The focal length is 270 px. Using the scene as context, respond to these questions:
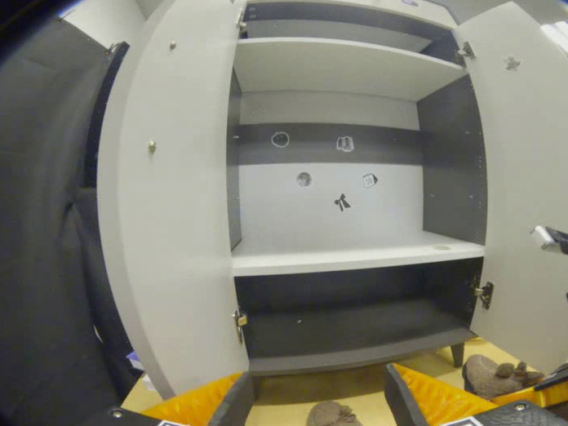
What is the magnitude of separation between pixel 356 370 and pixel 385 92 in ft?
2.492

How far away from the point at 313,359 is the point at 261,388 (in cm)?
16.2

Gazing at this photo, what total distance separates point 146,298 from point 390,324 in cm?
49.4

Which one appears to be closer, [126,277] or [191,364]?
[126,277]

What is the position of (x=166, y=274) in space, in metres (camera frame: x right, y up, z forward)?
(-0.084, -0.046, 0.166)

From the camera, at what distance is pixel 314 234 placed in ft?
1.977

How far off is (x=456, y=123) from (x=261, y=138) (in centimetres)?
44.7

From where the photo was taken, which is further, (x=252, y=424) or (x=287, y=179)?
(x=287, y=179)

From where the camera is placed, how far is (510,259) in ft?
1.035

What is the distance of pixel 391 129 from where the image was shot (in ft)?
1.965

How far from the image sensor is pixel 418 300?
0.554m

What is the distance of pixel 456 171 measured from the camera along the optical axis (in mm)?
474

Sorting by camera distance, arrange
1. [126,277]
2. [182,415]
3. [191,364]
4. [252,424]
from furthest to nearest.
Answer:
[252,424] → [191,364] → [126,277] → [182,415]

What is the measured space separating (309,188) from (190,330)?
46.5 centimetres

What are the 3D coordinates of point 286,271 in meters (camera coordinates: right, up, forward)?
(0.002, -0.096, 0.371)

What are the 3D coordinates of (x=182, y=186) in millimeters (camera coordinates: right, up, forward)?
(-85, 27, 207)

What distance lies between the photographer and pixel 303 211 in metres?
0.599

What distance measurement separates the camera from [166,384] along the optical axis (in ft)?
0.412

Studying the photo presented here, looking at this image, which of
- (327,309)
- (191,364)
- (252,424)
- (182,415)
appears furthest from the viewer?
(327,309)

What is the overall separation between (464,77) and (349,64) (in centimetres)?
25.9

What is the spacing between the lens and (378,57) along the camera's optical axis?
0.417 meters

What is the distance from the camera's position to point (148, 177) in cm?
14.7

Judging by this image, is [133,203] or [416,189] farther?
[416,189]
